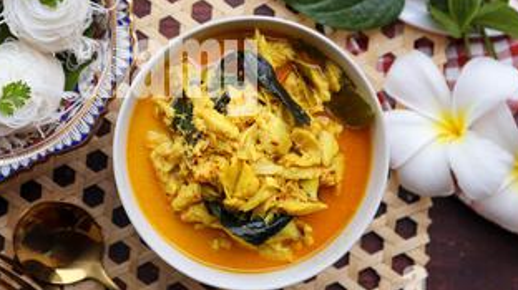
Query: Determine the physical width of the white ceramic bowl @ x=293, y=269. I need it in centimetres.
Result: 14.6 centimeters
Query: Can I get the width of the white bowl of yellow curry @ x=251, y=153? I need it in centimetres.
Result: 14.7 centimeters
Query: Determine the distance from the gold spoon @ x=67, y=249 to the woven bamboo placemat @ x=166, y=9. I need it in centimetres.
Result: 15.1 centimeters
